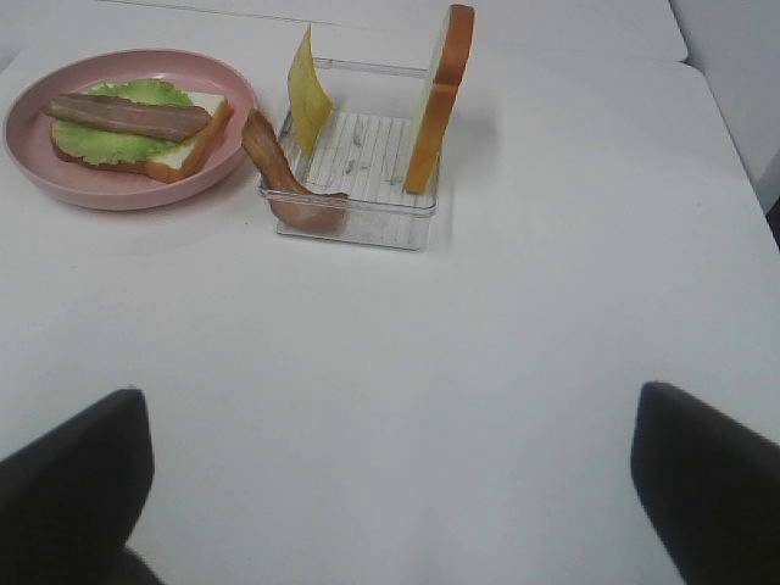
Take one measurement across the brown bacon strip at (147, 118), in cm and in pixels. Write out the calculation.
True size ≈ 13.1 cm
Edges: (45, 106), (205, 125)
Apparent size = √((205 − 45)² + (125 − 106)²) = 161 px
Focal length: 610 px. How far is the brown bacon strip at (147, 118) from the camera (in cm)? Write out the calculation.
Depth = focal length × true size / apparent size = 610 × 13.1 / 161 = 49.6 cm
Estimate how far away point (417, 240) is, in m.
0.474
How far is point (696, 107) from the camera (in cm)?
62.3
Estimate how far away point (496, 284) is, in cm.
46.0
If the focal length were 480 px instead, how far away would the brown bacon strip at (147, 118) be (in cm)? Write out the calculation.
Depth = focal length × true size / apparent size = 480 × 13.1 / 161 = 39.1 cm
